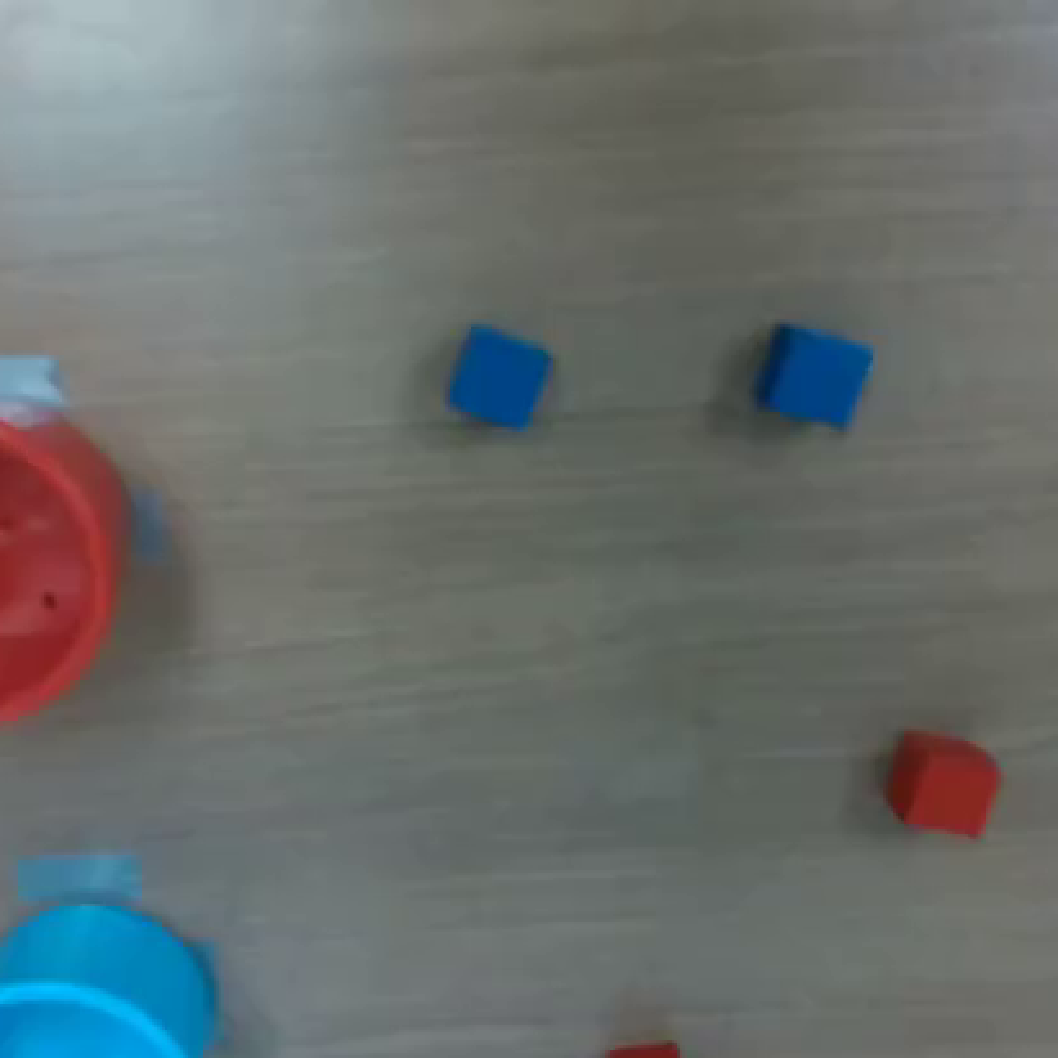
Is the blue cube at pixel (503, 371) narrow enough to fit between fingers with a 2 inches opening? True or false? Answer: true
in the image, relative to the small red cube at pixel (943, 778), is the blue cube at pixel (503, 371) left or right? Answer: left
Against the blue cube at pixel (503, 371), is the small red cube at pixel (943, 778) down or up in the picture? Answer: down
